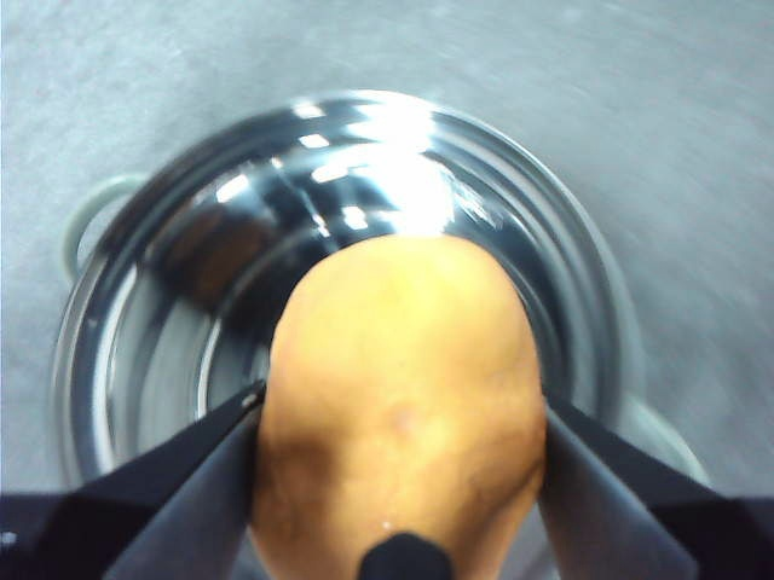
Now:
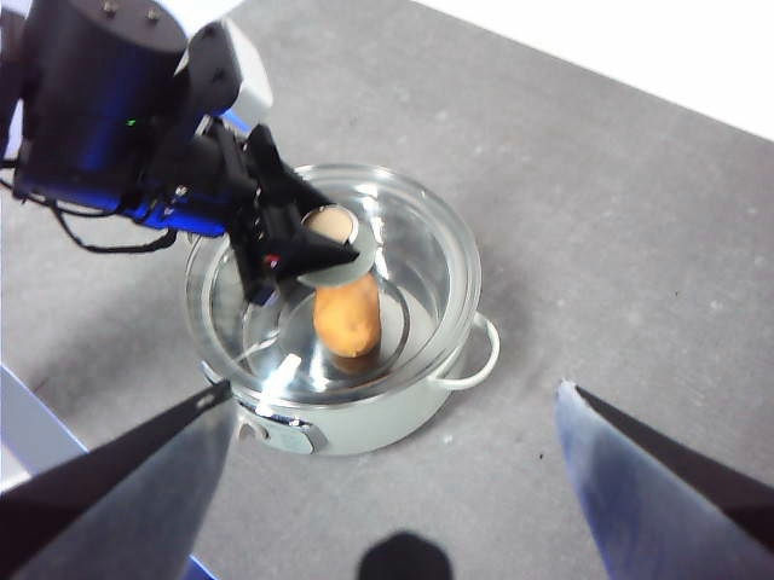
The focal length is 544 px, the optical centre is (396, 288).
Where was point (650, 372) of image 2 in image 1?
out of view
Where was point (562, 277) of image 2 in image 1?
[749, 240]
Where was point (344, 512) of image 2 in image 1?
out of view
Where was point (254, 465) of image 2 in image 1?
out of view
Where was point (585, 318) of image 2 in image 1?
out of view
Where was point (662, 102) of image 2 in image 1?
out of view
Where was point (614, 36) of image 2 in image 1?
out of view
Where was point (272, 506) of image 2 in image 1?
out of view
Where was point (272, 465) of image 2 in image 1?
out of view
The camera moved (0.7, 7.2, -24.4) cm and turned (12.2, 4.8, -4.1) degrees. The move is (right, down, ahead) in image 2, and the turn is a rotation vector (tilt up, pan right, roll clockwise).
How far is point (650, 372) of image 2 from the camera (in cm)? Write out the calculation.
Match in image 1: out of view, so can't triangulate
Estimated depth ≈ 54.1 cm
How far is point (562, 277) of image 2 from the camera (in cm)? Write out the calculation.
Match in image 1: (749, 240)
Lens distortion: small
Corrected for the turn = (749, 240) rotated by (-12.2, -4.8, 4.1) degrees = (688, 379)
Disparity in x = 688 - 562 = 126 px
Pixels from centre = 688 - 396 = 292 px
Depth = (focal length × move right - pixels from centre × move ahead) / disparity = (544 × 0.7 - 292 × (-24.4)) / 126 = (380.8 - (-7124.8)) / 126 = 7505.6 / 126 = 59.6 cm
